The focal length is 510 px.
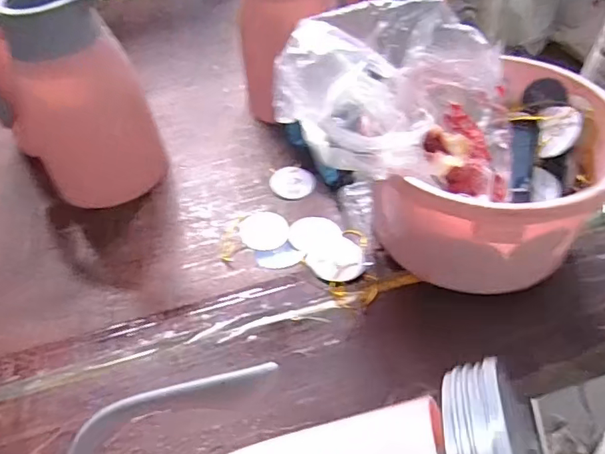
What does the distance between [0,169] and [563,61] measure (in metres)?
2.114

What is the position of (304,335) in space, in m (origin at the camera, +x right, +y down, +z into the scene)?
(0.002, 0.100, 0.474)

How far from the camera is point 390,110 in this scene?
0.458 meters

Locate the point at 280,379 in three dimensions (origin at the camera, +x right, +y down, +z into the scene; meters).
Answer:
(-0.019, 0.132, 0.447)

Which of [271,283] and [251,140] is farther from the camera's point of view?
[251,140]

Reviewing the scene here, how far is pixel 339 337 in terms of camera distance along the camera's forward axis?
47.2cm

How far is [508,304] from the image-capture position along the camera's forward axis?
47.4 cm

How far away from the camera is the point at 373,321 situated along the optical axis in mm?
482

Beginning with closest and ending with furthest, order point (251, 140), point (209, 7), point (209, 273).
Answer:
point (209, 273), point (251, 140), point (209, 7)

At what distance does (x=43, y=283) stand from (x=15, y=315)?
42mm

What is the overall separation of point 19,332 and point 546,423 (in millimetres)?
1033

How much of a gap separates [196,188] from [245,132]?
0.121 metres

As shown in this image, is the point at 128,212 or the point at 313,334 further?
the point at 128,212

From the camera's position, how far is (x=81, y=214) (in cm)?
60.8

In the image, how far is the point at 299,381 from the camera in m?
0.445

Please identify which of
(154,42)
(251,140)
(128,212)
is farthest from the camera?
(154,42)

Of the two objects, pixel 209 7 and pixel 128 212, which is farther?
pixel 209 7

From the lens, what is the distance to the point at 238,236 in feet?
1.844

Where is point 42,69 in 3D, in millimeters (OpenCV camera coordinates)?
(-267, -162, 521)

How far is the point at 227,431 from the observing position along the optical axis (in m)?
0.419

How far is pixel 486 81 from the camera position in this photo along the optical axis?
0.488m

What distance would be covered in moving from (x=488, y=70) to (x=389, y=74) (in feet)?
0.301

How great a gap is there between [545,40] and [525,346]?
2.034 meters
